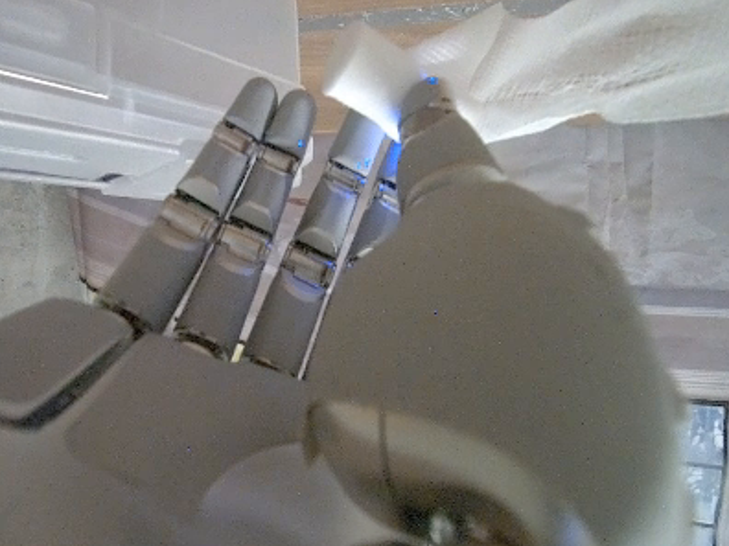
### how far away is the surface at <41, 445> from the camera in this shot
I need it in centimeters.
4.6 cm

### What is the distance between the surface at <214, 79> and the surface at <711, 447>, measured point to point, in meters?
0.640 m

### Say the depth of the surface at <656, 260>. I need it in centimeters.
54.6 cm

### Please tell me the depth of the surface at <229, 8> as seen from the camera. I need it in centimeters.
20.2 cm

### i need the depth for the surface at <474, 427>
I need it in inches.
2.0 in

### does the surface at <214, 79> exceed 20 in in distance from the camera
no

